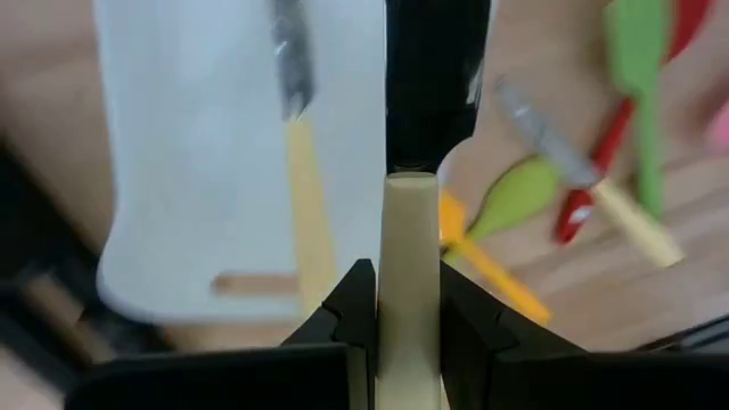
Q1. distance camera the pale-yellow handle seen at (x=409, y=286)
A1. Looks like 3.2 in.

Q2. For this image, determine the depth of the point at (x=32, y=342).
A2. Its depth is about 8.6 in.

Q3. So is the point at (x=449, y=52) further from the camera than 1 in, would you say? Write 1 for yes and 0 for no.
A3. 1

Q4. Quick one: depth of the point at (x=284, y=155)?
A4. Looks like 8.5 in.

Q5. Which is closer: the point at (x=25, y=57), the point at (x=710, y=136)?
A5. Closer: the point at (x=25, y=57)

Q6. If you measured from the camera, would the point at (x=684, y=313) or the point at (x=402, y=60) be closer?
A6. Looks like the point at (x=402, y=60).

